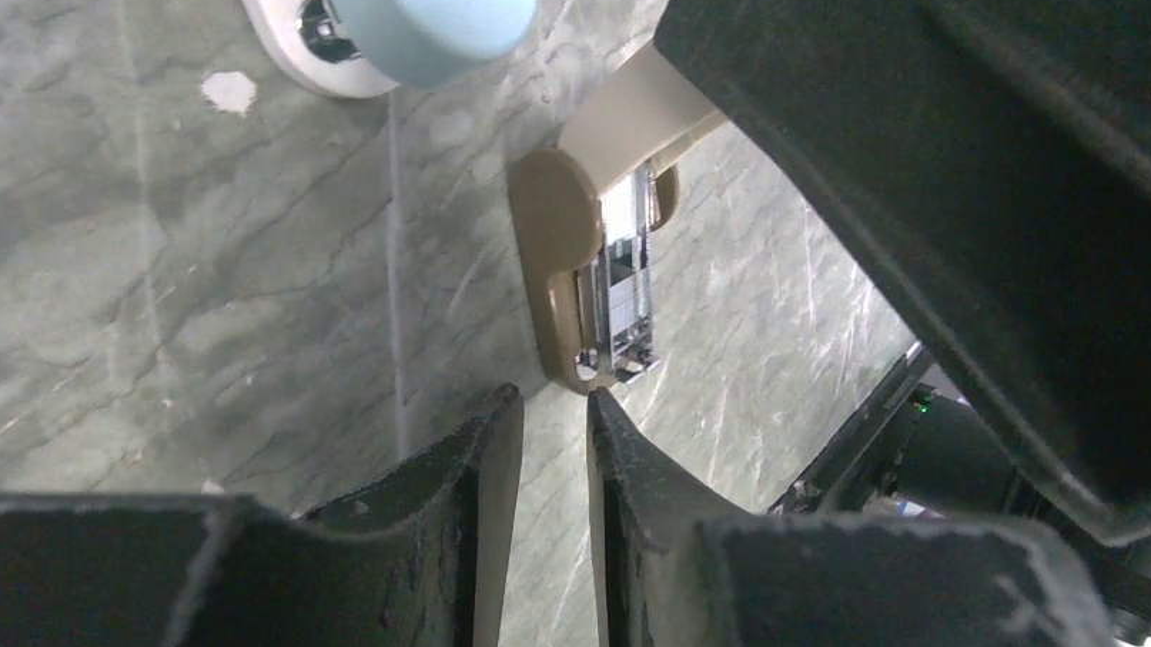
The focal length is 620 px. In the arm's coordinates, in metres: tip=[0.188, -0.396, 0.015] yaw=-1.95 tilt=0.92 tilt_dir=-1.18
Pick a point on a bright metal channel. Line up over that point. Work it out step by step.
Bright metal channel: pixel (614, 281)
Spot straight below the gripper: (527, 385)
Error right in the image ≈ 0.006 m
Error up in the image ≈ 0.030 m
Image right, in the arm's axes = (cos(yaw), sin(yaw)) = (cos(-1.95), sin(-1.95)) = (-0.370, -0.929)
Image up, in the arm's axes = (-sin(yaw), cos(yaw)) = (0.929, -0.370)
Move = error right * image right + error up * image up = 0.006 * (-0.370, -0.929) + 0.030 * (0.929, -0.370) = (0.026, -0.017) m
New position = tip + move = (0.188, -0.396) + (0.026, -0.017) = (0.214, -0.413) m
Distance to move = sqrt(0.026^2 + (-0.017)^2) = 0.031 m
Lined up before the move (within 0.02 m)? 0.031 >= 0.02, so no
